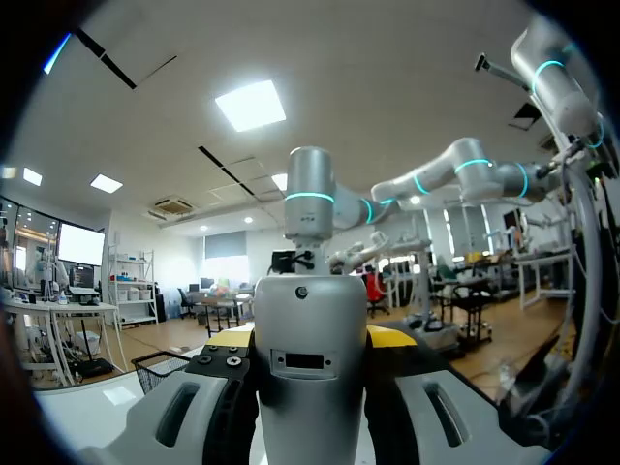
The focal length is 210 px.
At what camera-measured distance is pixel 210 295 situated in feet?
6.937

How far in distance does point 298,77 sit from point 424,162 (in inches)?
100.97

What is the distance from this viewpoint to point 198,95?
1.365 metres

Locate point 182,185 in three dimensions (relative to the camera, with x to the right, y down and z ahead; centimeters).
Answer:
(-228.6, -93.8, 293.0)

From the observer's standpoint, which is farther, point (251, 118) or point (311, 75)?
point (251, 118)

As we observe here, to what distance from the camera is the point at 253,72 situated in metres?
1.289

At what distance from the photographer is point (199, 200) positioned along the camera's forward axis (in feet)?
11.961

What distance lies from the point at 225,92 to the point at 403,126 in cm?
210.5

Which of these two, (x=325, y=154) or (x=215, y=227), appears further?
(x=215, y=227)

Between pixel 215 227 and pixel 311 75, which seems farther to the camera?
pixel 215 227

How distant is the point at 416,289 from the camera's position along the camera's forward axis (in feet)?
6.640

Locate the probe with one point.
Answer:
(310, 339)

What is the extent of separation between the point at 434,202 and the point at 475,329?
3755 mm

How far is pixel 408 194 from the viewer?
0.677m

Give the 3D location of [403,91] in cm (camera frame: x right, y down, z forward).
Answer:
(92.3, -154.6, 157.8)

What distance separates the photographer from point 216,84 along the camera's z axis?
131.7 cm

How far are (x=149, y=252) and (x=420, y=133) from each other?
6.020 meters

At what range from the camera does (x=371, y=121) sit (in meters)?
2.099
